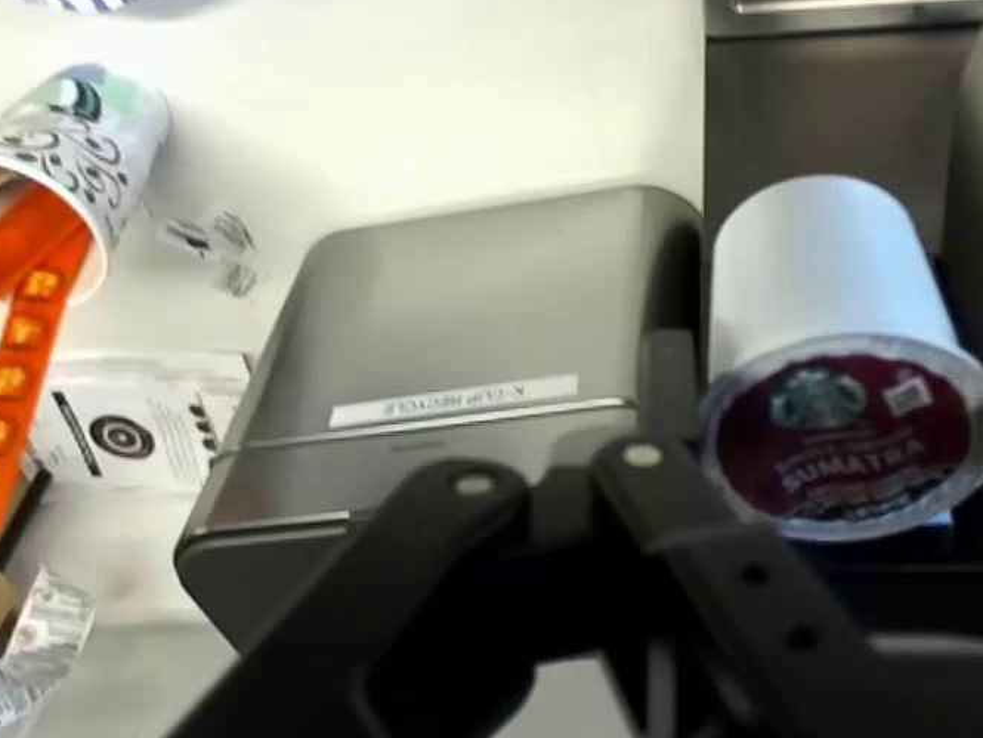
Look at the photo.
- real length of the coffee pod near 853,408: 6.1 cm
- measured depth of the coffee pod near 853,408: 16.4 cm
- width of the coffee pod near 853,408 in scene: 3.9 cm
